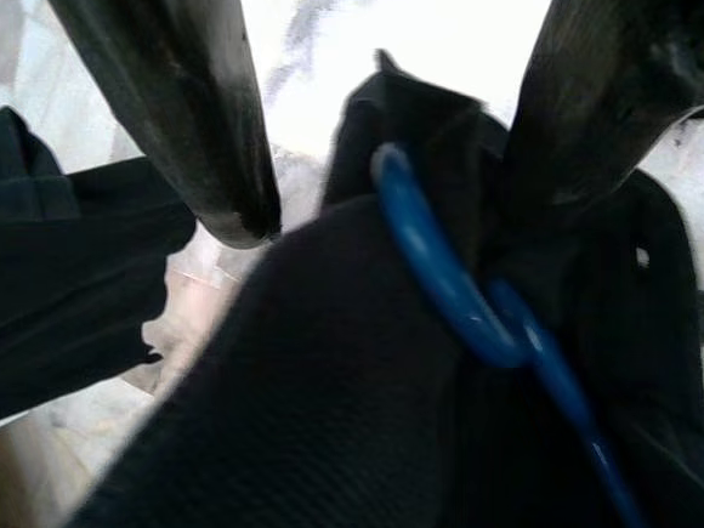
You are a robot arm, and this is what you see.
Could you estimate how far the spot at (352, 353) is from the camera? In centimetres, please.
The spot at (352, 353) appears at a camera distance of 6 centimetres.
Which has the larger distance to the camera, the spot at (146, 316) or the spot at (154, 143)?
Of the pair the spot at (146, 316) and the spot at (154, 143), the one farther out is the spot at (146, 316).
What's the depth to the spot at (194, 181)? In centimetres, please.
The camera is separated from the spot at (194, 181) by 7 centimetres.
